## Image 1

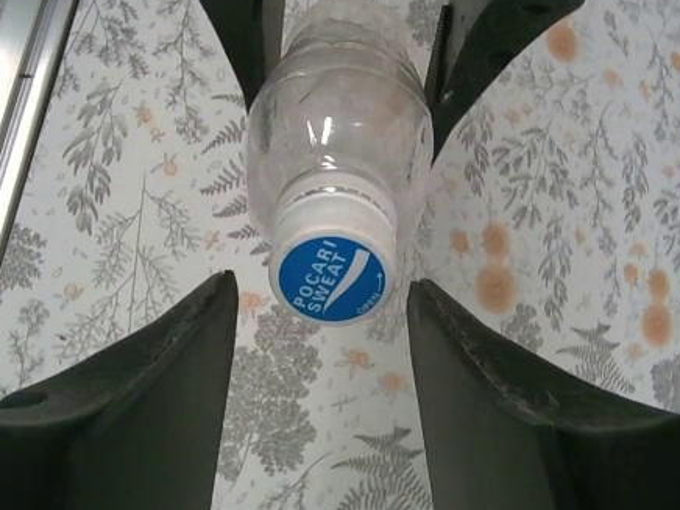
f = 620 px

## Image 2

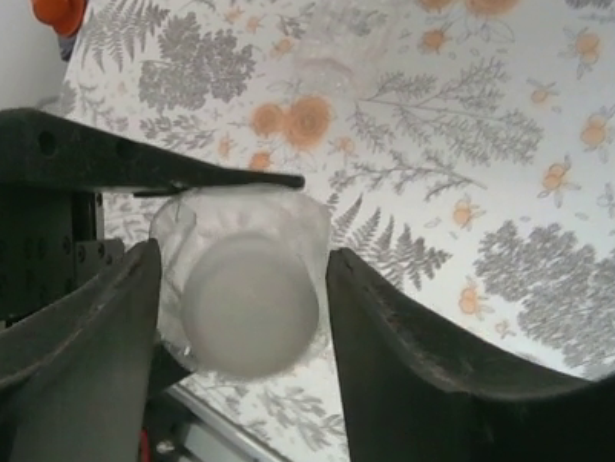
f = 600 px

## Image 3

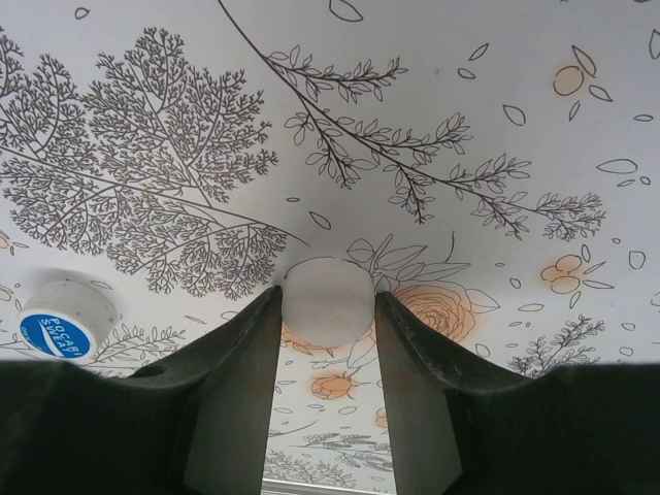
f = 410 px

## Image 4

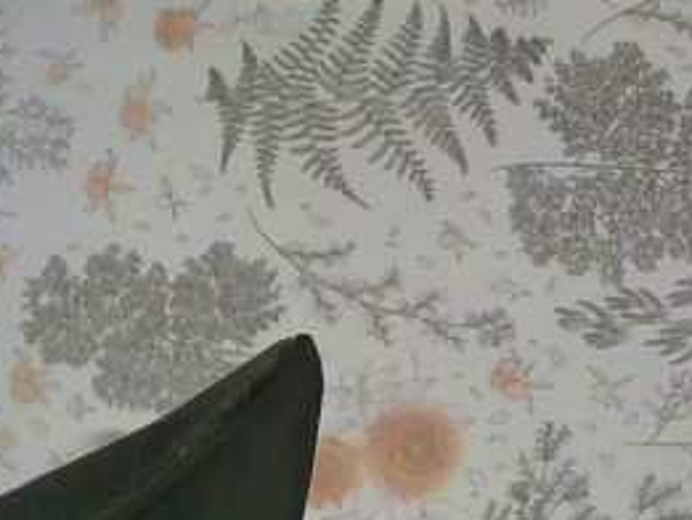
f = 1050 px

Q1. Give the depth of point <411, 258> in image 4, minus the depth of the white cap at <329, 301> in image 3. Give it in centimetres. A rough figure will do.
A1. 33 cm.

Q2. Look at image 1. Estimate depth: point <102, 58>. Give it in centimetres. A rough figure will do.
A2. Approx. 42 cm.

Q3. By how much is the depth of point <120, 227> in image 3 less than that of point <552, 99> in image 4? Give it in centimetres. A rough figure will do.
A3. 32 cm.

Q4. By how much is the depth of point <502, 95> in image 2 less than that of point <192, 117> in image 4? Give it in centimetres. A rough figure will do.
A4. 8 cm.

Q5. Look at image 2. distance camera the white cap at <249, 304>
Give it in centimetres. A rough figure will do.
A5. Approx. 14 cm.

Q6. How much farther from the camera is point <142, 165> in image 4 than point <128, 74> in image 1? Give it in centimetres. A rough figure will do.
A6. 7 cm.

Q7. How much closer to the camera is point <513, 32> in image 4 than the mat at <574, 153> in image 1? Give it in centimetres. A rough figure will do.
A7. 13 cm.

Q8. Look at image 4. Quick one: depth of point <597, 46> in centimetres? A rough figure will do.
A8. Approx. 45 cm.

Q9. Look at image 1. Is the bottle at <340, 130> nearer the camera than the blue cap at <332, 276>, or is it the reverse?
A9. The blue cap.

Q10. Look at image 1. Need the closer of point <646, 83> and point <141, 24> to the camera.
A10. Point <141, 24>.

